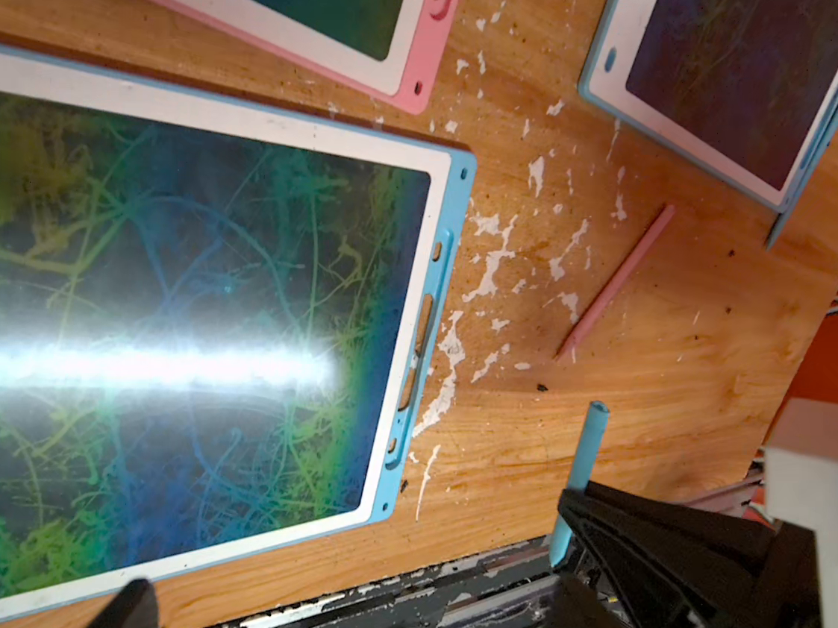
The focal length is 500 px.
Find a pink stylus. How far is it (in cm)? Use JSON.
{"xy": [615, 281], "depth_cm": 31.8}
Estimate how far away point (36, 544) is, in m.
0.188
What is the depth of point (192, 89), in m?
0.161
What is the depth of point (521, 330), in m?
0.293
